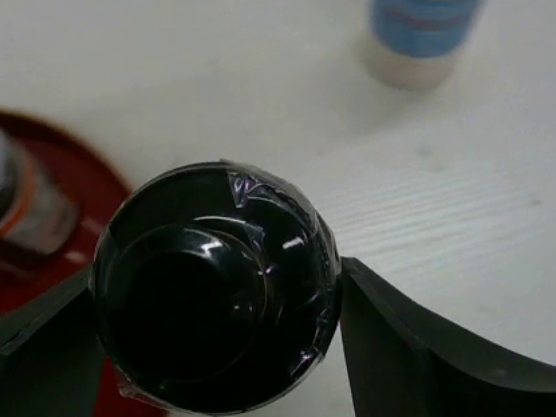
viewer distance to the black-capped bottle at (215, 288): 106 millimetres
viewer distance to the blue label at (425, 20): 261 millimetres
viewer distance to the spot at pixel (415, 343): 87 millimetres
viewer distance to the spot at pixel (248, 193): 115 millimetres
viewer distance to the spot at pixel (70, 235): 316 millimetres
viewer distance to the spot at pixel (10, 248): 278 millimetres
